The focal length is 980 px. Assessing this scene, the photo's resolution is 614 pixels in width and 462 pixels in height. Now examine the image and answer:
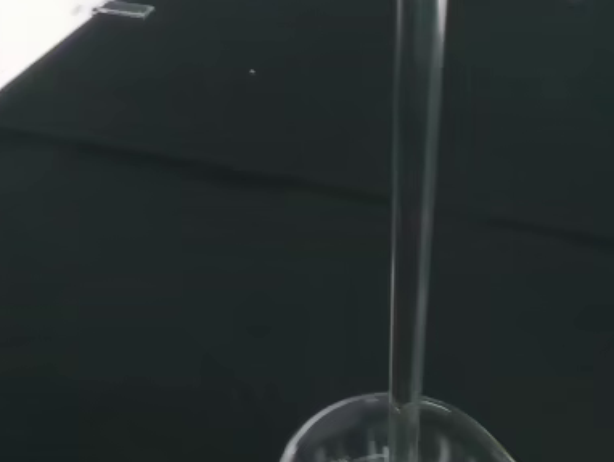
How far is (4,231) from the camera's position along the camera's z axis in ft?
1.838

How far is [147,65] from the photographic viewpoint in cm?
71.2

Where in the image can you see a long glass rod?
(417, 218)

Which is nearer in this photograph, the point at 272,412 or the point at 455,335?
the point at 272,412

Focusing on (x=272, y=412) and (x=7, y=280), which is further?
(x=7, y=280)

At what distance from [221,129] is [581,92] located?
0.236 m

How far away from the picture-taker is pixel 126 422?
0.439 m

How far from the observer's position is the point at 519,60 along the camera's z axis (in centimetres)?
68.6

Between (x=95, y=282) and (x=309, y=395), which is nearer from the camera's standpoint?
(x=309, y=395)

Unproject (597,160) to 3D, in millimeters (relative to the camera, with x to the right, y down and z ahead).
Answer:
(171, -42, 585)

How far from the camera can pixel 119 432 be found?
43.5 centimetres

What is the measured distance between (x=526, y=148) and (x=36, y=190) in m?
0.297

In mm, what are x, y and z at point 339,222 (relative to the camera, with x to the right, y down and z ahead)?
(18, -5, 550)

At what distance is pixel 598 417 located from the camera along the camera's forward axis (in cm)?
42.9

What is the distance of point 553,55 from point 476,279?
0.251 meters

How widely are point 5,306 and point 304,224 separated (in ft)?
0.545

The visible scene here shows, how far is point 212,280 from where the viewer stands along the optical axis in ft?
1.688

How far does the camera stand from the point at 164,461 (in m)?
0.421
